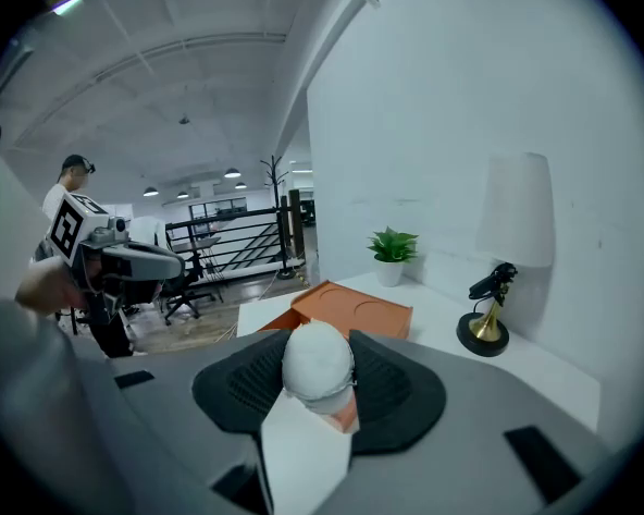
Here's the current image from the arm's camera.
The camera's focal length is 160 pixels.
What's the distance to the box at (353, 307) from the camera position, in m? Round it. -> 0.36
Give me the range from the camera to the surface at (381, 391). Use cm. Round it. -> 7
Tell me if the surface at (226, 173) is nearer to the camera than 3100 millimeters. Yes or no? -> No.
